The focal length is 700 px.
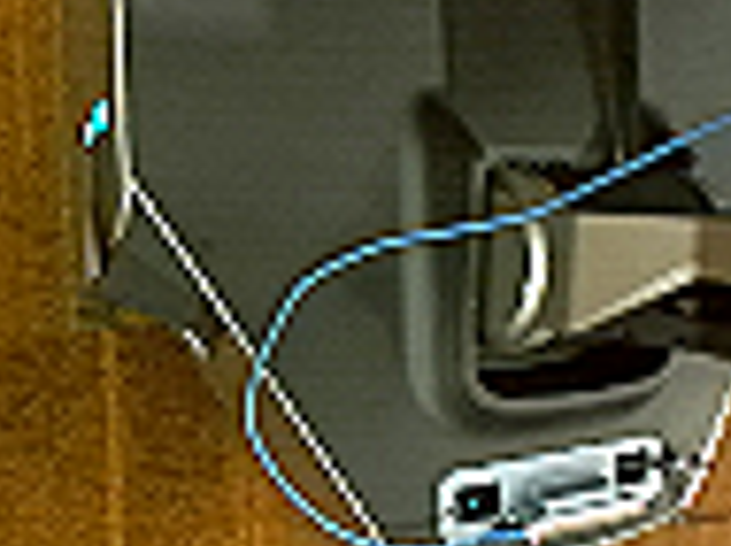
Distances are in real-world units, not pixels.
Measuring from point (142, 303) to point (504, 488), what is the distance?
0.30m

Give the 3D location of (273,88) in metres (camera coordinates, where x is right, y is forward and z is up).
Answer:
(-0.061, 0.458, 0.121)

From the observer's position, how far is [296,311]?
45.8cm

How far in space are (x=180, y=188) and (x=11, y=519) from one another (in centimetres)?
48.1

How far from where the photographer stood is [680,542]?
1.15 metres

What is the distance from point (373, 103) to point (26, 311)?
42.7cm

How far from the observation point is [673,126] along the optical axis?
612 millimetres

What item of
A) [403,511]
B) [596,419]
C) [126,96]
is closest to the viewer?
[126,96]

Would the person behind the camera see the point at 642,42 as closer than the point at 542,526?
No

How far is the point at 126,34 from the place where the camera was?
0.42 metres

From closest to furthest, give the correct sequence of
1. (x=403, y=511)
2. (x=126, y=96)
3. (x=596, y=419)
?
(x=126, y=96), (x=403, y=511), (x=596, y=419)

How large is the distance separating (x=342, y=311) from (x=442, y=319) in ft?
0.23

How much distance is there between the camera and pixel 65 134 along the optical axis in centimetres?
68.0

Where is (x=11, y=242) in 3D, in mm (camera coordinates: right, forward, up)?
(-345, 670, 30)

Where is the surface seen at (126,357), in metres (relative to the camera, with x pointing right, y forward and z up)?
(-0.254, 0.732, -0.090)

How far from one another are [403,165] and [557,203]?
11.3 centimetres

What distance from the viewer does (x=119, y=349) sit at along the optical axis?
2.384 feet

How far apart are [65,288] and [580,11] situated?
0.55 meters

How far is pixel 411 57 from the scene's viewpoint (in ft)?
1.62

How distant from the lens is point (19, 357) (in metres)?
0.69

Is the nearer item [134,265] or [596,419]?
[134,265]

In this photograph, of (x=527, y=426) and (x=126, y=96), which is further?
(x=527, y=426)

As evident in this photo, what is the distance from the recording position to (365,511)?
0.48 meters
